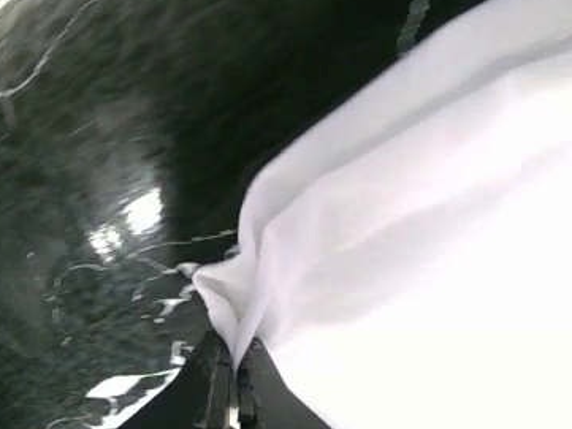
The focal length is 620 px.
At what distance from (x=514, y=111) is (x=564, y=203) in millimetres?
27

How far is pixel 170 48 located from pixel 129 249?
0.158 ft

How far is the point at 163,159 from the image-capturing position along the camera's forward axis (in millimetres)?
136

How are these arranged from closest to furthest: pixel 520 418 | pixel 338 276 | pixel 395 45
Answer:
pixel 395 45 → pixel 338 276 → pixel 520 418

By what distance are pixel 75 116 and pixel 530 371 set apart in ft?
0.432

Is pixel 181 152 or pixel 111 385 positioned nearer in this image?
pixel 181 152

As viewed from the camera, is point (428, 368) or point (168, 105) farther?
point (428, 368)

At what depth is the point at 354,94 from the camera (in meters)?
0.132

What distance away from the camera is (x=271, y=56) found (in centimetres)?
12.8

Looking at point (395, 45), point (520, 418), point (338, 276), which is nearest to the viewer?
point (395, 45)

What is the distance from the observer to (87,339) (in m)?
0.158

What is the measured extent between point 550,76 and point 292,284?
0.071m

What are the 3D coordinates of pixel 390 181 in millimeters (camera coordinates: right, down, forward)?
(23, -7, 141)

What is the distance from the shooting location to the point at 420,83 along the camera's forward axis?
132 millimetres

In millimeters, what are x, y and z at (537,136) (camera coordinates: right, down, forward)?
(53, -16, 137)

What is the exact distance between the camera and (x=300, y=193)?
0.142 meters

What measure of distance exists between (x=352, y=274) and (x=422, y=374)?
0.038 meters

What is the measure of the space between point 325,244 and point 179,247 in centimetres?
3.5

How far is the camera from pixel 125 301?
153 millimetres

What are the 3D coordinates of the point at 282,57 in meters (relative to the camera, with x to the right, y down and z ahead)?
(-0.001, -0.031, 0.128)

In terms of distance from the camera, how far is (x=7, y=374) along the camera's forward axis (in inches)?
6.37

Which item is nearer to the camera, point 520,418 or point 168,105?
point 168,105

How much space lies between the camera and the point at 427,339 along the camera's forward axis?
0.160 meters
